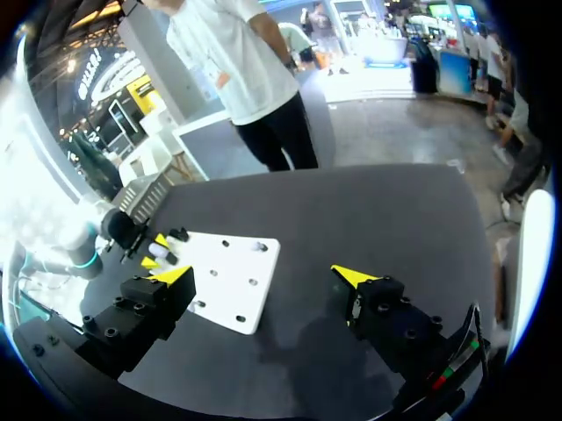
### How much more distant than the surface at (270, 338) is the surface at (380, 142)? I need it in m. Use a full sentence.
The extra depth of the surface at (380, 142) over the surface at (270, 338) is 1.22 meters.

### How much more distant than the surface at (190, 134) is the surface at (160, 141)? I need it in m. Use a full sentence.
The extra depth of the surface at (160, 141) over the surface at (190, 134) is 0.29 meters.

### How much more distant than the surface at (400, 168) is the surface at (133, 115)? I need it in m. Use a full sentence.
The extra depth of the surface at (133, 115) over the surface at (400, 168) is 3.54 meters.

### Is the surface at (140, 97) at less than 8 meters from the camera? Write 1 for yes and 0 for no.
1

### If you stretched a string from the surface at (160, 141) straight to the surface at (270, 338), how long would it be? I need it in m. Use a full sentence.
The actual distance between the surface at (160, 141) and the surface at (270, 338) is close to 2.19 meters.

